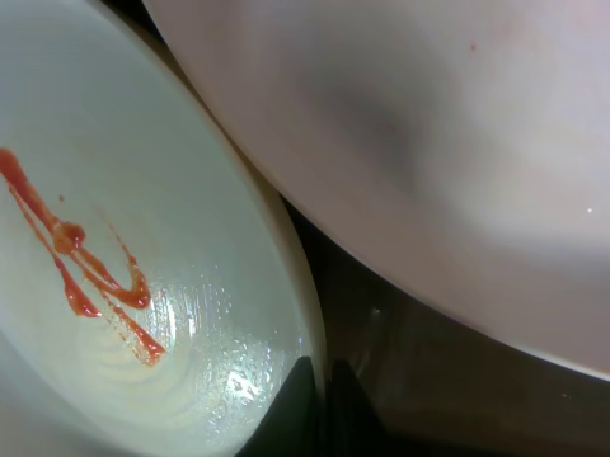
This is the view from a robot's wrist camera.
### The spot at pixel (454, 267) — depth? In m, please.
The camera is 0.087 m from the spot at pixel (454, 267).

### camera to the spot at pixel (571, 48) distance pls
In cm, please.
Close to 6.5 cm.

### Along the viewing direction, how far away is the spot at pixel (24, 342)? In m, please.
About 0.173 m.

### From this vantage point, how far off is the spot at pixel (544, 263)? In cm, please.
It's 8.2 cm away.

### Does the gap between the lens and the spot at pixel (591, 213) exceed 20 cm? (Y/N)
N

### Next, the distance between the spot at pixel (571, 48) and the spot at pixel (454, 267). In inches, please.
I get 1.8 in.

